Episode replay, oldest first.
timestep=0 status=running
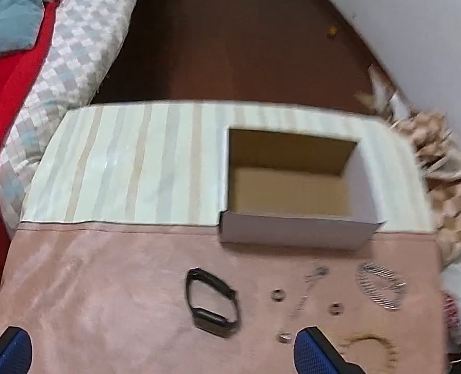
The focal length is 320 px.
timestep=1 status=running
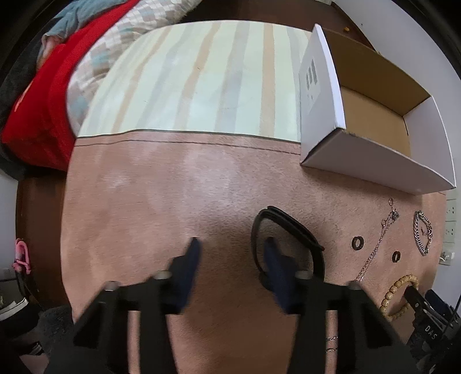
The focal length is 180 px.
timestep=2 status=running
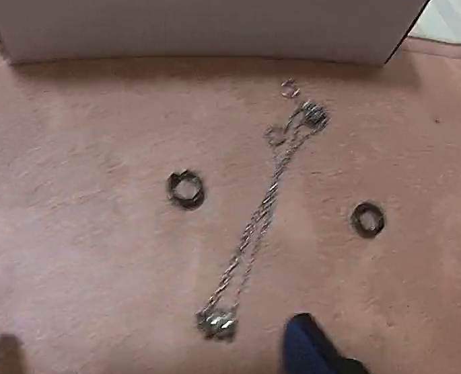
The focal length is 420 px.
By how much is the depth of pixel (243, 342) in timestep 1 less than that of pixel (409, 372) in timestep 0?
16.6 cm
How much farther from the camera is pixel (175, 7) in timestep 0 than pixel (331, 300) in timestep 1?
164.7 cm
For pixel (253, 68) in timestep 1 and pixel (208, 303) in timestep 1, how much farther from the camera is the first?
2.6 cm
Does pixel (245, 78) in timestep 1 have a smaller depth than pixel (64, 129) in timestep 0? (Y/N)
Y
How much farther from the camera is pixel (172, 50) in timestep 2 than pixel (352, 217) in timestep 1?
3.2 cm
